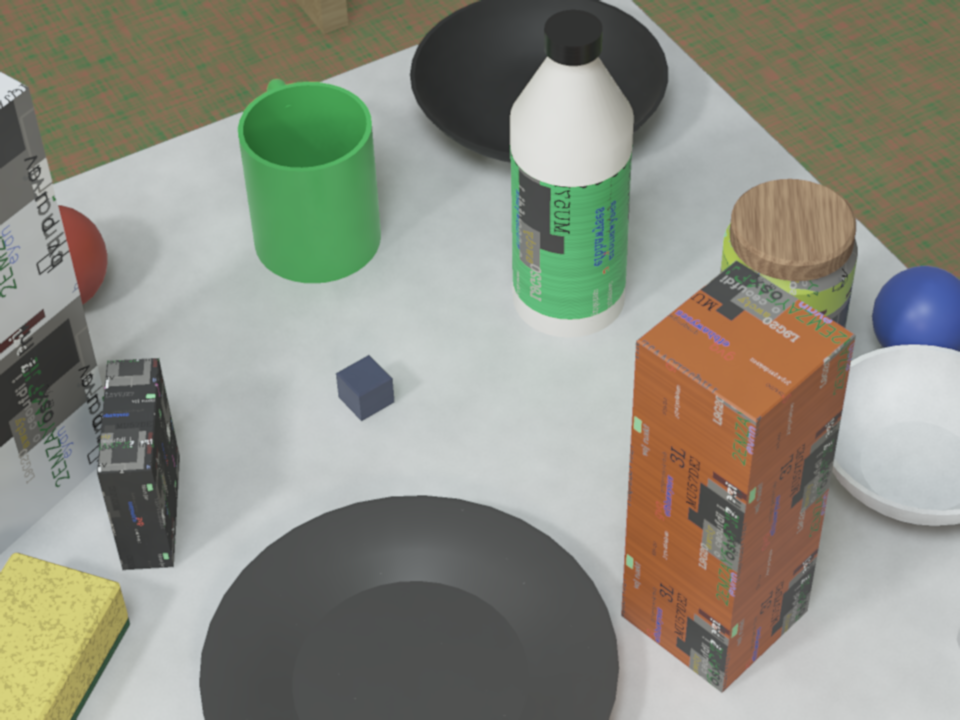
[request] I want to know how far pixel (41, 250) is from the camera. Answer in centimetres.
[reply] Approximately 96.8 cm.
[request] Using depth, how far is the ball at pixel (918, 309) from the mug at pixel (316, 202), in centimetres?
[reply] I get 34.1 cm.
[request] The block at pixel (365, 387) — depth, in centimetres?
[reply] Its depth is about 109.8 cm.
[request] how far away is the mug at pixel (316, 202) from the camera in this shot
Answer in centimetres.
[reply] 113.5 cm, roughly.
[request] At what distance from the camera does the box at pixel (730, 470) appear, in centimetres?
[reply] Estimated at 86.8 cm.
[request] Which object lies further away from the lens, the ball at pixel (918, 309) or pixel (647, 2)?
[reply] Pixel (647, 2) is further.
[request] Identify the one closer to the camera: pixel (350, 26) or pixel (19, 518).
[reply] Pixel (19, 518), it seems.
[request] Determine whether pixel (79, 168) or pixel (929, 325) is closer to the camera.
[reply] That's pixel (929, 325).
